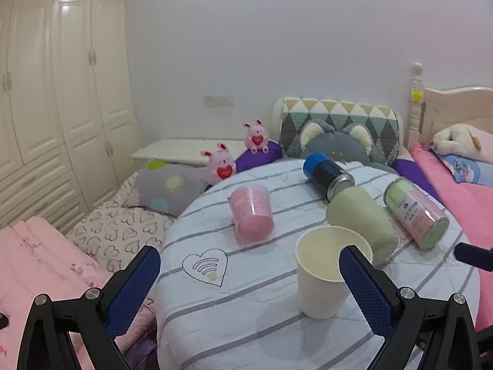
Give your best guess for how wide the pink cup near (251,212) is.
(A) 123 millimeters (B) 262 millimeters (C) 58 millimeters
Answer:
C
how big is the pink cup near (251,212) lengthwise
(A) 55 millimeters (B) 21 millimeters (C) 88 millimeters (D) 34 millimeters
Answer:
C
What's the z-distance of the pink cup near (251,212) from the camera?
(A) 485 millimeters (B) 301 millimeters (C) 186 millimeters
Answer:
B
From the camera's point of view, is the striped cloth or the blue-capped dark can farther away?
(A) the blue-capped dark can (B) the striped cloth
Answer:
A
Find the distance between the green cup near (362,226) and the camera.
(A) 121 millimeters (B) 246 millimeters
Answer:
B
